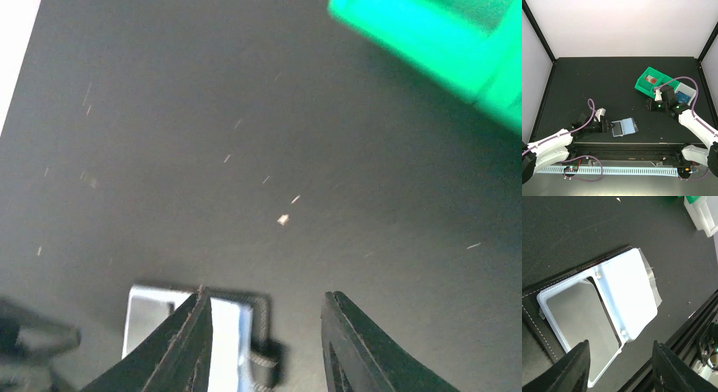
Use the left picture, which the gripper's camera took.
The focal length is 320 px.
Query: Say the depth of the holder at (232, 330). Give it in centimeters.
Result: About 23 cm
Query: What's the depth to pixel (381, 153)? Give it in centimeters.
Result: About 22 cm
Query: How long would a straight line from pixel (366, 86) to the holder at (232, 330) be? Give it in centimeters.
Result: About 20 cm
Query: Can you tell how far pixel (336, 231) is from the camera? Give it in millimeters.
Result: About 223 mm
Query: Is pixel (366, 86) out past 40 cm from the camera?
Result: No
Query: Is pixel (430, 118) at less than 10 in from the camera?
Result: Yes
